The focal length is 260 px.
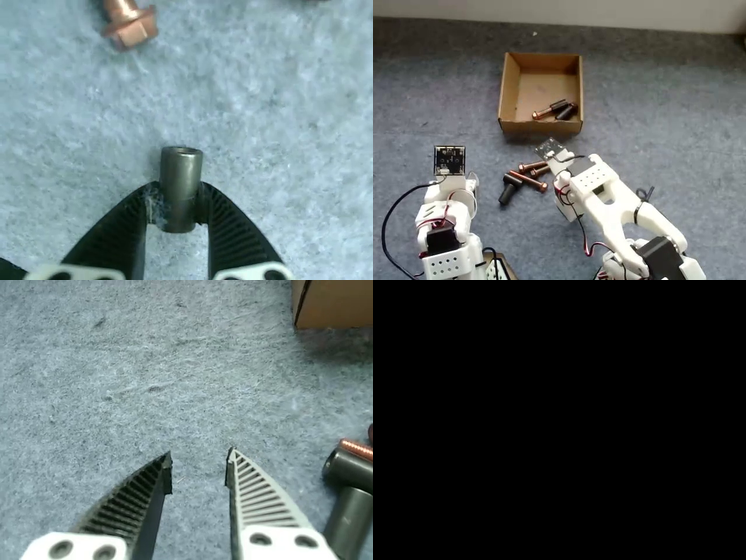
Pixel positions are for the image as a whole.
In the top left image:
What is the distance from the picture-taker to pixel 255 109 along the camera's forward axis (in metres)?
0.11

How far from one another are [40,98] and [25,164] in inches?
1.48

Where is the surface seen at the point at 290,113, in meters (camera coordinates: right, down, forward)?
(0.041, -0.011, 0.111)

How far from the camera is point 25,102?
0.11 metres

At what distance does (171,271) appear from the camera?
0.535ft

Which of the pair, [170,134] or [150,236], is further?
[150,236]

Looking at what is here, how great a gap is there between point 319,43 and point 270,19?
21 millimetres

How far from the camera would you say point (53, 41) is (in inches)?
3.93

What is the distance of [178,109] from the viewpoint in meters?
0.11

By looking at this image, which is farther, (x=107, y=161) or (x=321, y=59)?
(x=107, y=161)

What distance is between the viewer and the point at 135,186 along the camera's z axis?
13.3 centimetres

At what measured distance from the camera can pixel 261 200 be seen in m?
0.13

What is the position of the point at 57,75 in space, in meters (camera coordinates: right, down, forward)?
(-0.055, -0.026, 0.106)

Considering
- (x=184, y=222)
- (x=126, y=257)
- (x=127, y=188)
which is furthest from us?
(x=127, y=188)

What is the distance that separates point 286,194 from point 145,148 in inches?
2.88

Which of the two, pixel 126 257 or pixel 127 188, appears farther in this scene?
pixel 127 188

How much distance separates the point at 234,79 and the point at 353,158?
6.7cm

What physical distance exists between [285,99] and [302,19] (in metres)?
0.03

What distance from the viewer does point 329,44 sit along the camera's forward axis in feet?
0.32

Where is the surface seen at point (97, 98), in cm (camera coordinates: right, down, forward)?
(-4.0, -1.7, 11.0)

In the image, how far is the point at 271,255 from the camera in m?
0.08

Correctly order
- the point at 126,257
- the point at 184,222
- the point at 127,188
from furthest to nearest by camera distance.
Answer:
the point at 127,188 → the point at 184,222 → the point at 126,257

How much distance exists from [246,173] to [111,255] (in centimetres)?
7.1
